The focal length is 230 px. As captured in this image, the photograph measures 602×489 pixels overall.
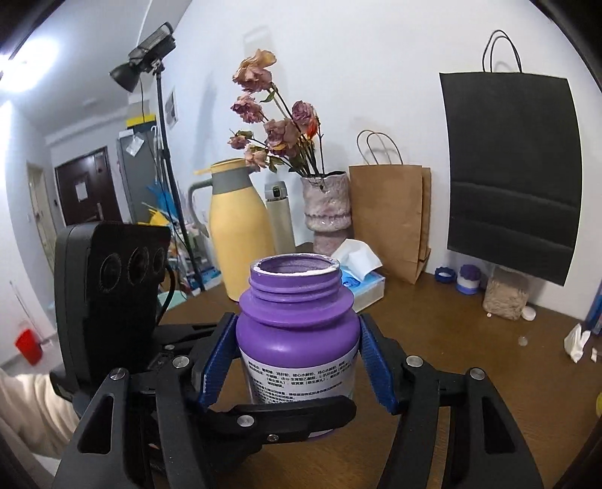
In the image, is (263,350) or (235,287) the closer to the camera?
(263,350)

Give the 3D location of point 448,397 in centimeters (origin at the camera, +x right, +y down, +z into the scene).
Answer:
(5.4, 5.2, 5.8)

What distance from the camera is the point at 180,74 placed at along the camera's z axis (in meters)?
1.170

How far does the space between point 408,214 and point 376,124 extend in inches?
9.34

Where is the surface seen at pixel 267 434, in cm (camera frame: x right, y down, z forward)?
(-1.1, 6.8, 6.8)

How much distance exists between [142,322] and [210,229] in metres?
0.385

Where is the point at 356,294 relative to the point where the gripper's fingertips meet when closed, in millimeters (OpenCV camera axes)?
(107, 37, 281)

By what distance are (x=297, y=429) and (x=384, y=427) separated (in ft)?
0.757

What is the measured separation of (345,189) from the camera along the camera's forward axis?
567mm

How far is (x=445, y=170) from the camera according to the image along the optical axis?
400mm

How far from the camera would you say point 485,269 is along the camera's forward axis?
394 mm

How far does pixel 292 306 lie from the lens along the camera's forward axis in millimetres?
91

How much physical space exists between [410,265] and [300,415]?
1.574ft

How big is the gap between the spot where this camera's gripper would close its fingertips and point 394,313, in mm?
347

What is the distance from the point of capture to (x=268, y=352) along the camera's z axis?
0.290 ft

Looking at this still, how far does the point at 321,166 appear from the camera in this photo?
60.2 cm

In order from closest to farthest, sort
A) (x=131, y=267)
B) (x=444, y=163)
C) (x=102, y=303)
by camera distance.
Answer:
(x=102, y=303), (x=131, y=267), (x=444, y=163)

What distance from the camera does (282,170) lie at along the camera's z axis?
78.9 centimetres

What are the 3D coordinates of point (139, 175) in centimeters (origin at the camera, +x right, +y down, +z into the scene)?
(-180.0, -90.1, 206.8)

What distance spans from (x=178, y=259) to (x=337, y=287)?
192.0 cm

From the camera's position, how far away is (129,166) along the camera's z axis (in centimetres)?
196.5

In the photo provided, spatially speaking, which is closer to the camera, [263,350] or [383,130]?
[263,350]

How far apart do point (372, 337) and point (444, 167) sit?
1.549 ft

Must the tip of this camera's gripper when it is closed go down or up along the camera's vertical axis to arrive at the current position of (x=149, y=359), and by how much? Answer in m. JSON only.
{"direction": "down", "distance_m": 0.029}

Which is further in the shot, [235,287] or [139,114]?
[139,114]

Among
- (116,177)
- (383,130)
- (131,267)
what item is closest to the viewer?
(131,267)

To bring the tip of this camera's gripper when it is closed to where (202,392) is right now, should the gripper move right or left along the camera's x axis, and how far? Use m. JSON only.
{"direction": "left", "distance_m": 0.034}
